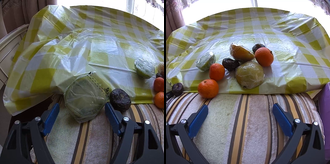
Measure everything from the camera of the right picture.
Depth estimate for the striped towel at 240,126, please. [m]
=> It's about 0.084 m away.
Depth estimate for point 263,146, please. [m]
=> It's about 0.065 m away.
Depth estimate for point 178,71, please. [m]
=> It's about 0.203 m away.
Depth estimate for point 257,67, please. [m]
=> It's about 0.145 m away.
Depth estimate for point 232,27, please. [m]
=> It's about 0.435 m away.
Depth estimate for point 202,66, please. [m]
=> It's about 0.159 m away.
